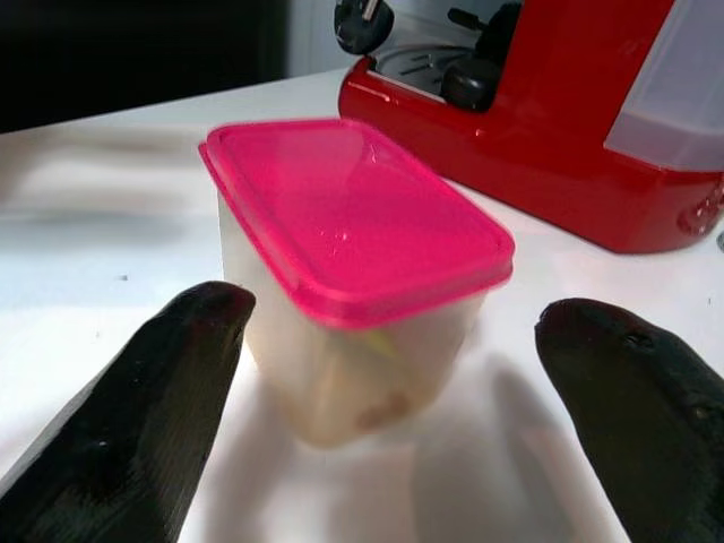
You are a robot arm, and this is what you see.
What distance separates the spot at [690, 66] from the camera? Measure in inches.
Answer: 8.1 in
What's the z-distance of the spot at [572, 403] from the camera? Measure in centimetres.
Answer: 9.0 cm
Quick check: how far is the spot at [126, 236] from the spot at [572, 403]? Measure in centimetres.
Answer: 19.4 cm
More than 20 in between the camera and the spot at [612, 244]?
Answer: no
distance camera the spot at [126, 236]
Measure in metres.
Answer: 0.208 m
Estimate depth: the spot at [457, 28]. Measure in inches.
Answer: 19.7 in
